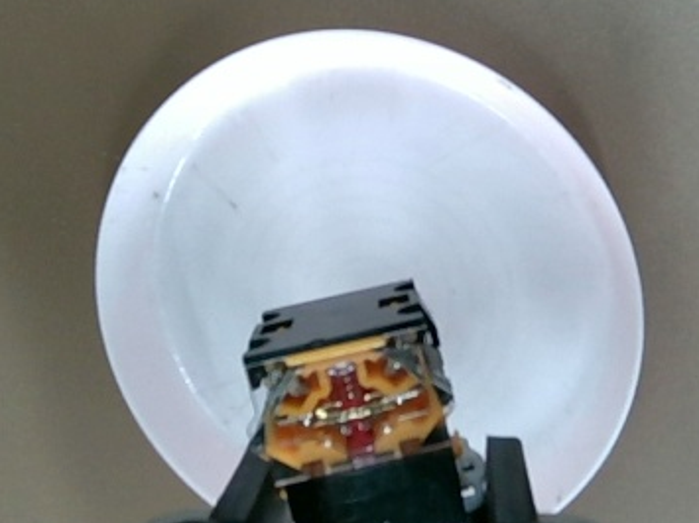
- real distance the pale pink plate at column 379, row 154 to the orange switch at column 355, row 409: 126 mm
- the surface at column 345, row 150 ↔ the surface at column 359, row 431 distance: 132 mm
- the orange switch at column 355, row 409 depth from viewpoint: 138 mm
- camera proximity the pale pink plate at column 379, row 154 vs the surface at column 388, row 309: the surface at column 388, row 309
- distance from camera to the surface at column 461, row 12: 233 mm
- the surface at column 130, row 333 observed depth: 284 mm
